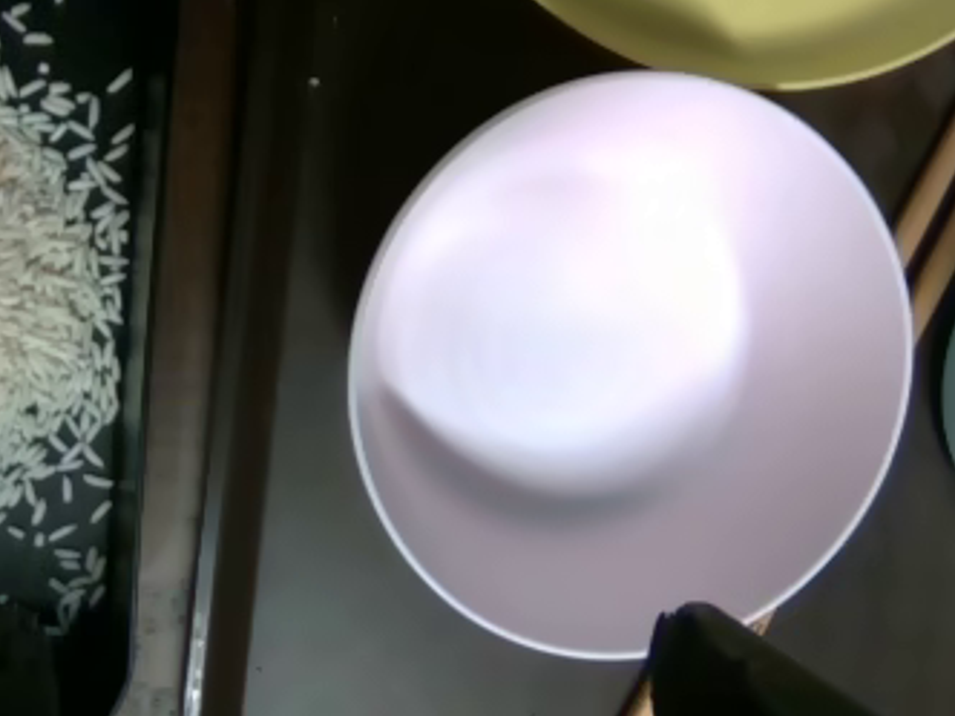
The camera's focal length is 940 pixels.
[request] which direction should the robot hand go, and how much, to face the brown tray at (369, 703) straight on
[reply] 7 mm to the right, then 119 mm down
[request] Relative to where the hand is now, is the white bowl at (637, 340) left or right?
[reply] right
[request] How much further along its pointing direction must the tool tip go to reach the level of the white bowl?
[reply] ~138 mm
[request] Let me know the depth of the brown tray.
[reply] ~238 mm
